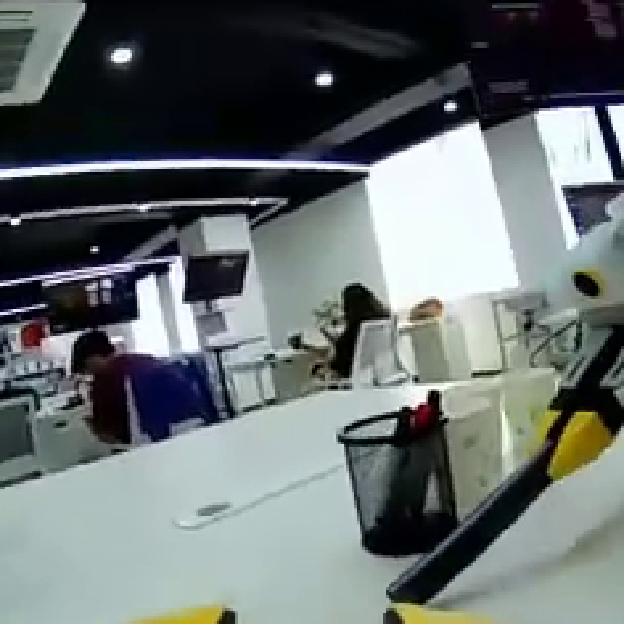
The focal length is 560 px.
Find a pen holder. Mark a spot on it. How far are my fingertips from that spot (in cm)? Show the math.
Where the fingertips would meet: at (286, 582), depth: about 12.4 cm
Pen holder: at (400, 479), depth: about 39.7 cm
Ahead = object depth - fingertip depth = 39.7 - 12.4 = 27.3 cm
Right of the fingertips: about 7.8 cm
Down from the fingertips: about 3.2 cm
Total distance = sqrt(ahead^2 + right^2 + down^2) = sqrt(27.3^2 + 7.8^2 + 3.2^2) = 28.6 cm
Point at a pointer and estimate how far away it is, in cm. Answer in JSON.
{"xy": [471, 532], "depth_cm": 32.1}
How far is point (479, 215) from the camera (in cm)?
493.0
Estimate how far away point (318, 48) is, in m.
3.457
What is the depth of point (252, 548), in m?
0.484
